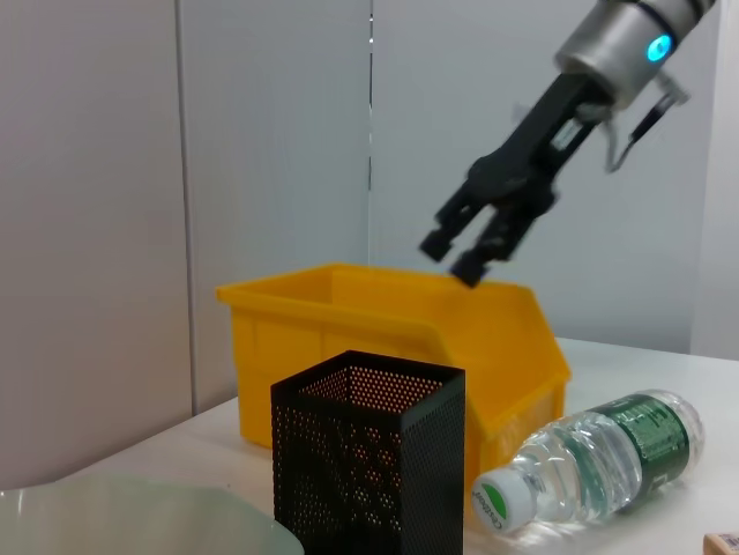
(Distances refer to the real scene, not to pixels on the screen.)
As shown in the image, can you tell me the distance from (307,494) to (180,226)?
0.297 metres

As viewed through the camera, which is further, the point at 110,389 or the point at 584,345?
the point at 584,345

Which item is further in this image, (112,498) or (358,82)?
(358,82)

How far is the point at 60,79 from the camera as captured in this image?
1.462 ft

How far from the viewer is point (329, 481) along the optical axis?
1.053ft

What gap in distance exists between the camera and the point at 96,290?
0.488 metres

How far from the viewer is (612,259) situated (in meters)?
0.810

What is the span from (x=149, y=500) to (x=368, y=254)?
0.600 m

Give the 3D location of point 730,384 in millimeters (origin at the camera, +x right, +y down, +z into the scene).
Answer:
(342, 97, 660)

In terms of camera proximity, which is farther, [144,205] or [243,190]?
[243,190]

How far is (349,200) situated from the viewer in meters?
0.844

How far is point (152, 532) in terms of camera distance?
339 mm

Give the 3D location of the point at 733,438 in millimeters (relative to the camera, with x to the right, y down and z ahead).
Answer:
(281, 120, 536)

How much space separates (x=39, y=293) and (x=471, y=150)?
0.548 meters

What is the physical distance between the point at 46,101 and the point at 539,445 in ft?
1.182

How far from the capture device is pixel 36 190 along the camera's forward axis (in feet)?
1.433

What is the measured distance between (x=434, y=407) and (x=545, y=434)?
0.116 metres

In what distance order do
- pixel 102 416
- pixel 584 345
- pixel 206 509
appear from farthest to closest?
pixel 584 345, pixel 102 416, pixel 206 509

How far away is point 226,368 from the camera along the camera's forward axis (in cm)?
63.2

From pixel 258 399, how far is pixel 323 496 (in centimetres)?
19.4

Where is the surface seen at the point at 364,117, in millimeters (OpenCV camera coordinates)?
(3, -199, 861)

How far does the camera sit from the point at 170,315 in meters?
0.559

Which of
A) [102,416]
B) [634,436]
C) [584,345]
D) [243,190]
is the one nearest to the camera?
[634,436]
